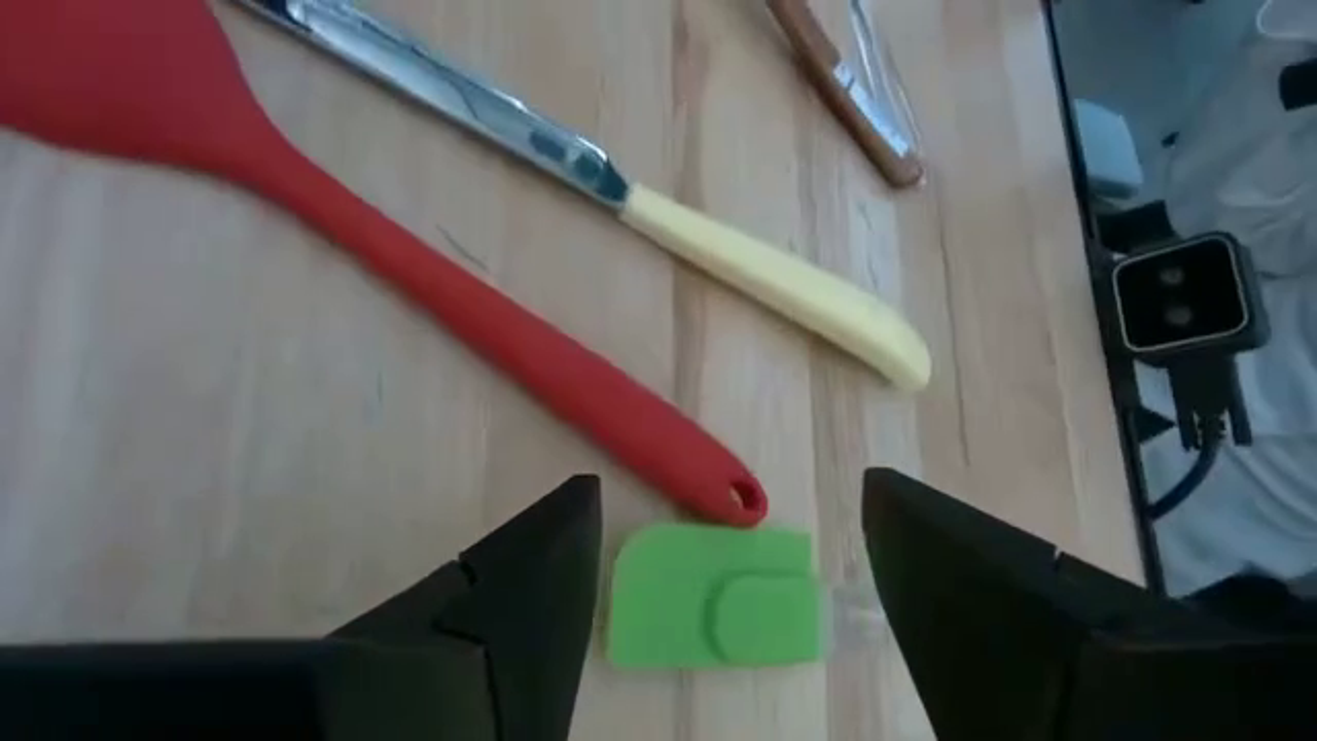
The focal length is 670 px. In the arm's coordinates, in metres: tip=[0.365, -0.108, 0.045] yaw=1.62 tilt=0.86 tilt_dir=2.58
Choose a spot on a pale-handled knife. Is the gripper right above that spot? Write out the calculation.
Pale-handled knife: pixel (797, 289)
Where the gripper would land: (605, 518)
Gap right in the image ≈ 0.048 m
Gap up in the image ≈ 0.061 m
Image right, in the arm's axes = (cos(yaw), sin(yaw)) = (cos(1.62), sin(1.62)) = (-0.049, 0.999)
Image up, in the arm's axes = (-sin(yaw), cos(yaw)) = (-0.999, -0.049)
Move = gap right × image right + gap up × image up = 0.048 × (-0.049, 0.999) + 0.061 × (-0.999, -0.049) = (-0.063, 0.045) m
Target = tip + move = (0.365, -0.108) + (-0.063, 0.045) = (0.302, -0.063) m
Length of the move = √((-0.063)² + 0.045²) = 0.077 m
Lined up (within 0.02 m)? 0.077 ≥ 0.02, so no
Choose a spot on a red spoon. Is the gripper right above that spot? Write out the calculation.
Red spoon: pixel (120, 73)
Where the gripper would land: (605, 518)
Gap right in the image ≈ -0.097 m
Gap up in the image ≈ 0.068 m
Image right, in the arm's axes = (cos(yaw), sin(yaw)) = (cos(1.62), sin(1.62)) = (-0.049, 0.999)
Image up, in the arm's axes = (-sin(yaw), cos(yaw)) = (-0.999, -0.049)
Move = gap right × image right + gap up × image up = -0.097 × (-0.049, 0.999) + 0.068 × (-0.999, -0.049) = (-0.063, -0.100) m
Target = tip + move = (0.365, -0.108) + (-0.063, -0.100) = (0.302, -0.208) m
Length of the move = √((-0.063)² + (-0.100)²) = 0.118 m
Lined up (within 0.02 m)? 0.118 ≥ 0.02, so no
